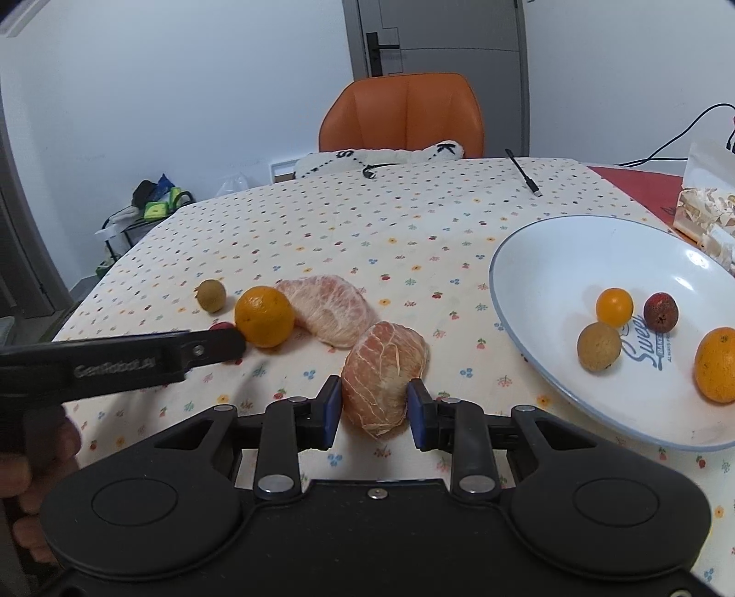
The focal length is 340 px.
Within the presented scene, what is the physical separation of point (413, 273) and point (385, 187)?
0.223 m

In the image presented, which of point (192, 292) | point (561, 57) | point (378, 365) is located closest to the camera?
point (378, 365)

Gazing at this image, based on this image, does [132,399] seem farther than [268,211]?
No

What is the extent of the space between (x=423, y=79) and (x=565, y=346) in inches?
37.10

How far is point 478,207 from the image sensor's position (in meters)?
0.355

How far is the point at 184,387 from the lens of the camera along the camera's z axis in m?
0.194

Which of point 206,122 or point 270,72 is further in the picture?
point 206,122

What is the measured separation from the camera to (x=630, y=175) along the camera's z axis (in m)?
0.442

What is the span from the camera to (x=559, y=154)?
1.306 meters

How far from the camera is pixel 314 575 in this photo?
0.119ft

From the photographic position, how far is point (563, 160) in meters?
0.495

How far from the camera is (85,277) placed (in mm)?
1941

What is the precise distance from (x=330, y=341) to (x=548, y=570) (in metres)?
0.183

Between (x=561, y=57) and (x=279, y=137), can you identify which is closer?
(x=561, y=57)

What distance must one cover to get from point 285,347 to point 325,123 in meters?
0.890

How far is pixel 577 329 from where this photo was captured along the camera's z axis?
18.7 centimetres

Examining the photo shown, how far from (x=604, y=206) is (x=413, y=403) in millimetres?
372

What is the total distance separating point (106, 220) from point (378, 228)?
2169 mm

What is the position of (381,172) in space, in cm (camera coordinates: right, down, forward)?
(0.5, -20.0, 50.4)

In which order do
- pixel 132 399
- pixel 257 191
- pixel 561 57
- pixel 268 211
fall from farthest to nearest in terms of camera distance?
1. pixel 561 57
2. pixel 257 191
3. pixel 268 211
4. pixel 132 399

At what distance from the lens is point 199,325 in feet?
0.809

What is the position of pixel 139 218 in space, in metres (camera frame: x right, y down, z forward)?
(-1.379, -0.486, 1.593)

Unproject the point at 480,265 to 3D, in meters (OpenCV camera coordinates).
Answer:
(0.082, -0.030, 0.265)
